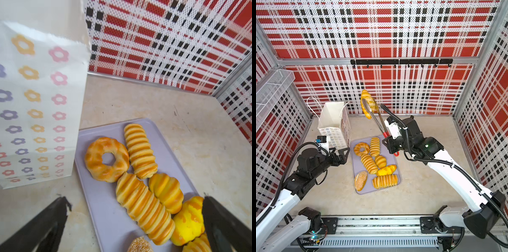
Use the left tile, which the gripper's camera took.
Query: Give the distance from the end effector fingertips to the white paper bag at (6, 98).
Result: approx. 5.5 in
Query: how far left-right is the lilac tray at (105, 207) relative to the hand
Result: 2.3 in to the left
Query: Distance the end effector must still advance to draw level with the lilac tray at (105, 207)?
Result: approx. 5.1 in
